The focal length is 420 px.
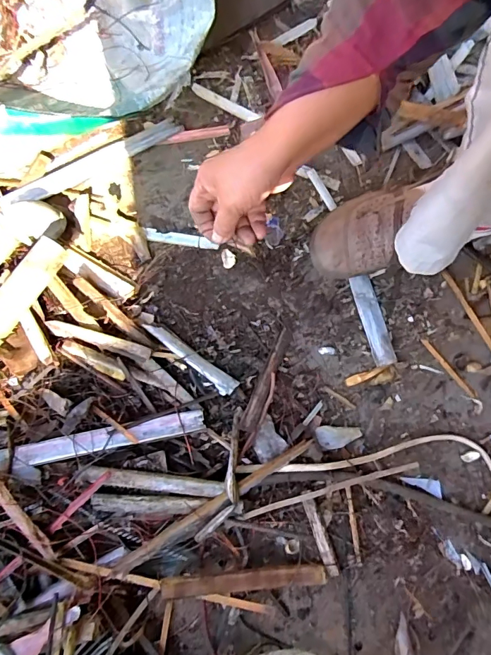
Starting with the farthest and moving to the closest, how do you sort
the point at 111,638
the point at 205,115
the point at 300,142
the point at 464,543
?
the point at 205,115 > the point at 464,543 > the point at 111,638 > the point at 300,142

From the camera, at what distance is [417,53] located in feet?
0.99

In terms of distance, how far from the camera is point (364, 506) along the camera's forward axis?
0.45 m

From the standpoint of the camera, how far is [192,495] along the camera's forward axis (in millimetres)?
423

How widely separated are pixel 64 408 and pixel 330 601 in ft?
1.11

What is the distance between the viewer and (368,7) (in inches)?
11.58

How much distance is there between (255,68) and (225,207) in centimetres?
31.7

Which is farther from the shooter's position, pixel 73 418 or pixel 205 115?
pixel 205 115

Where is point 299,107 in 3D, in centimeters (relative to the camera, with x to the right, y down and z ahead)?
(4.3, -17.5, 33.6)

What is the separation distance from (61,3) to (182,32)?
18.0cm

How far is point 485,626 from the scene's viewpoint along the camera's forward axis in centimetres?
42.7

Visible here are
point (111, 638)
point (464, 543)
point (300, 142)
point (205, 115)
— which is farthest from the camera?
point (205, 115)

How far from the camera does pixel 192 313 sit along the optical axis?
50.4 cm

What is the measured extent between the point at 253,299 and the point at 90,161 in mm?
272

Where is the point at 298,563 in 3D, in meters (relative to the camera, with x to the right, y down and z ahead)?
(0.053, 0.239, 0.425)

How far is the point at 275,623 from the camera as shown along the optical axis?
0.42 m

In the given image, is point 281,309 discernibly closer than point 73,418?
No

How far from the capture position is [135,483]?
42.6 centimetres

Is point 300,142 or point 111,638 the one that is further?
point 111,638

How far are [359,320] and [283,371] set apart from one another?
0.11m

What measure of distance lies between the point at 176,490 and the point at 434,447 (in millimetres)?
287

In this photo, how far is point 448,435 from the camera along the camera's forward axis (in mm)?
464

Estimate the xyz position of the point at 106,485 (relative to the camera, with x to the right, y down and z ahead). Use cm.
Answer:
(-14.1, 16.0, 42.6)
